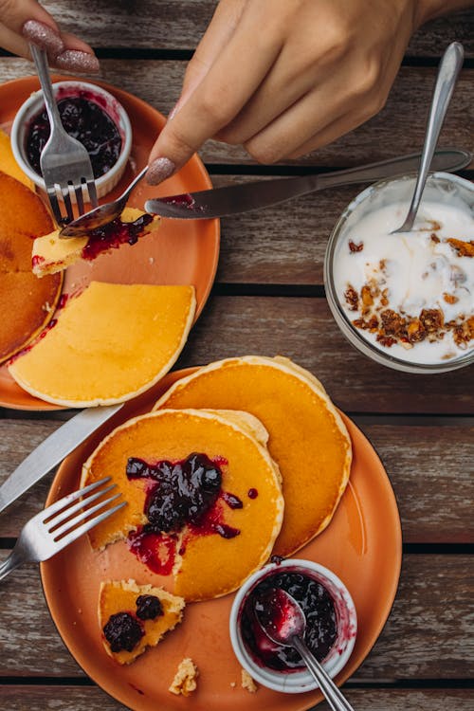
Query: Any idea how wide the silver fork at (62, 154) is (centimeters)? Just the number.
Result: 3.0
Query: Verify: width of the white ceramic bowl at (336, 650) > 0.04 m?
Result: Yes.
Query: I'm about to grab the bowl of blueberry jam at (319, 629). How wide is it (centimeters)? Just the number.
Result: 8.3
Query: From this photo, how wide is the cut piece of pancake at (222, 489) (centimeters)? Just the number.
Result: 12.8
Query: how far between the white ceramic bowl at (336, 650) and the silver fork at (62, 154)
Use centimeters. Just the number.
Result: 35.8
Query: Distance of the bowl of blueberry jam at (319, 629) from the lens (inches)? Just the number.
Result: 25.9
